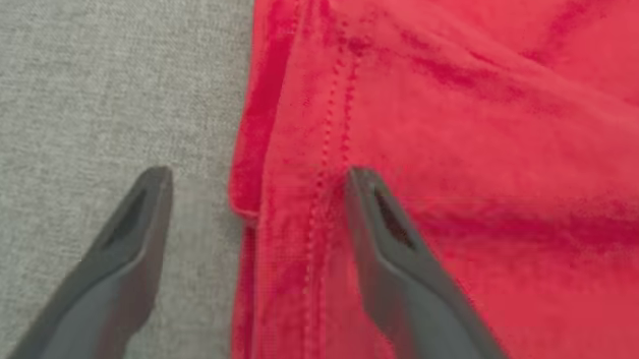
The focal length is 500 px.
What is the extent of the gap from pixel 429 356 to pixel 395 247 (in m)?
0.020

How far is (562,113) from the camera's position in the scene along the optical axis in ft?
0.427

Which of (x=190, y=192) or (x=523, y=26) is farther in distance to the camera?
(x=523, y=26)

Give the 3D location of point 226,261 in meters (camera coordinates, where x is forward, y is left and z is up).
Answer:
(0.115, 0.022, -0.019)

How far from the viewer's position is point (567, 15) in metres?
0.164

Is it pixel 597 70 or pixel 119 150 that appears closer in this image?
pixel 119 150

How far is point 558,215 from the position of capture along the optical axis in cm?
12.5

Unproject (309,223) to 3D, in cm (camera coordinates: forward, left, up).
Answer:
(11.4, 0.2, -1.0)

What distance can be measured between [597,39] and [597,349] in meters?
0.094

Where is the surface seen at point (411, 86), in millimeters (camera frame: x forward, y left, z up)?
(125, -22, 23)

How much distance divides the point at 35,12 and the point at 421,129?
114 mm

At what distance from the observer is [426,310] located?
0.079 metres

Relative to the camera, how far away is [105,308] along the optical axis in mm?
72

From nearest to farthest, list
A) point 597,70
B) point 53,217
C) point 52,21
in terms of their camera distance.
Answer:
point 53,217
point 52,21
point 597,70

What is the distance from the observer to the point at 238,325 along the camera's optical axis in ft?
0.356

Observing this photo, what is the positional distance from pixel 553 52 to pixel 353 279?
0.097 m

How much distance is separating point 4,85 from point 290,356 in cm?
10.1

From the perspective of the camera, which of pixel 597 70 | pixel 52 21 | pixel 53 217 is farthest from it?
pixel 597 70

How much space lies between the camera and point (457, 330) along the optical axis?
75 mm

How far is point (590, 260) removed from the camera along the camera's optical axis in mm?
130

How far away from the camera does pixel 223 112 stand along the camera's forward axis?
0.426 feet

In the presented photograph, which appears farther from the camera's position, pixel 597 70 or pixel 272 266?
pixel 597 70
